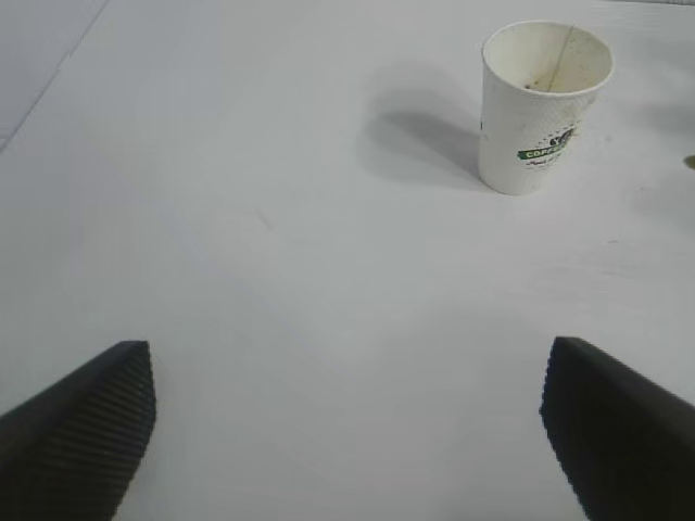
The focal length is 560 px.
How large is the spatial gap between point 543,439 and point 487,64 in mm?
246

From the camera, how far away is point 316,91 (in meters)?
0.56

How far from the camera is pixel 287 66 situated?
58.5 cm

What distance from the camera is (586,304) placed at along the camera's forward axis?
15.92 inches

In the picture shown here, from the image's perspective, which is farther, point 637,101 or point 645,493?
point 637,101

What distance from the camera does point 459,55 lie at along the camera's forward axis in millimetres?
592

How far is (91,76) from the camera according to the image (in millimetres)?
582

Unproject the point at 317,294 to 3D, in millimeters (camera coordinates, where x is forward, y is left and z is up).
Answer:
(415, 27, -36)

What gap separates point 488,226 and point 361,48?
26.9 centimetres

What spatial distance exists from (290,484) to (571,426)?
26.3 cm

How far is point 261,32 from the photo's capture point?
0.63 meters

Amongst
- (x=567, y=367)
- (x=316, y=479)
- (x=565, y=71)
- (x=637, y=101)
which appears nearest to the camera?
(x=567, y=367)

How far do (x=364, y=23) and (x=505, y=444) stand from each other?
47.7 cm

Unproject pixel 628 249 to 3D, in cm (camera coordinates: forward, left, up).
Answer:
(43.2, -21.0, -0.3)

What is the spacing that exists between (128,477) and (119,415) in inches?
0.58

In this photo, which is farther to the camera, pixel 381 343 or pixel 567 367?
pixel 381 343

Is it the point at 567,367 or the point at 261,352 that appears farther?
the point at 261,352

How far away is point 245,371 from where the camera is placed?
38.1cm

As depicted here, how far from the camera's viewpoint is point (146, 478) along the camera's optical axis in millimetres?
343

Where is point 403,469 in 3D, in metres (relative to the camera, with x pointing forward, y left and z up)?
(0.341, -0.030, -0.136)

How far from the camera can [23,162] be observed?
506 mm

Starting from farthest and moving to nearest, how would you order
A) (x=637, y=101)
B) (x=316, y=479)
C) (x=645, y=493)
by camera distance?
(x=637, y=101)
(x=316, y=479)
(x=645, y=493)

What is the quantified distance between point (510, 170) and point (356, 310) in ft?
0.54
